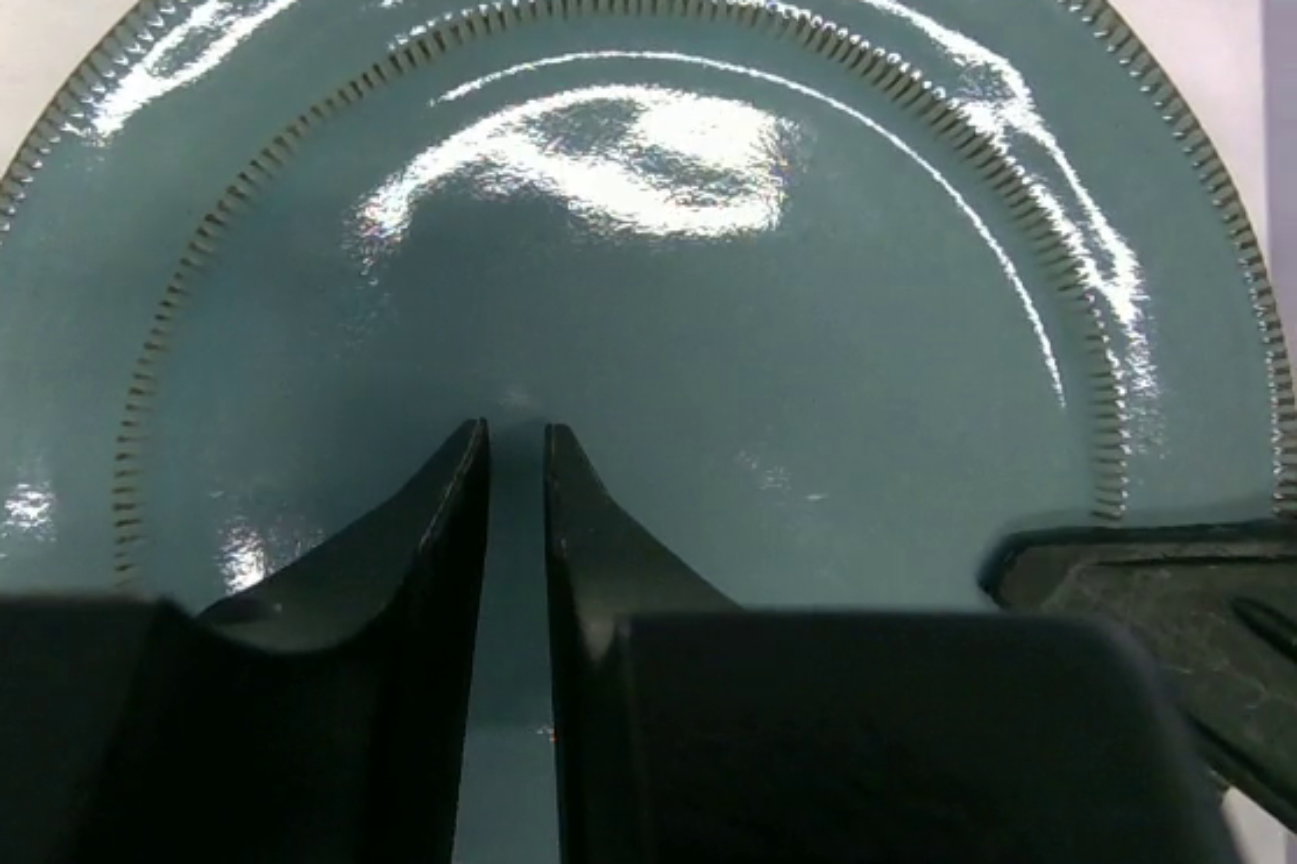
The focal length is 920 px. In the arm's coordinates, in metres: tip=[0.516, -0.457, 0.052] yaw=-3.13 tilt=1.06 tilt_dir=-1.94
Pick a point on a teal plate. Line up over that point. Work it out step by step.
Teal plate: pixel (622, 301)
Spot straight below the gripper: (512, 437)
Gap right in the picture ≈ 0.010 m
Gap up in the picture ≈ 0.022 m
Picture right, in the arm's axes = (cos(yaw), sin(yaw)) = (cos(-3.13), sin(-3.13)) = (-1.000, -0.012)
Picture up, in the arm's axes = (-sin(yaw), cos(yaw)) = (0.012, -1.000)
Move = gap right × picture right + gap up × picture up = 0.010 × (-1.000, -0.012) + 0.022 × (0.012, -1.000) = (-0.010, -0.022) m
Goal = tip + move = (0.516, -0.457) + (-0.010, -0.022) = (0.506, -0.479) m
Distance to move = √((-0.010)² + (-0.022)²) = 0.024 m
Lined up already (within 0.02 m)? 0.024 ≥ 0.02, so no
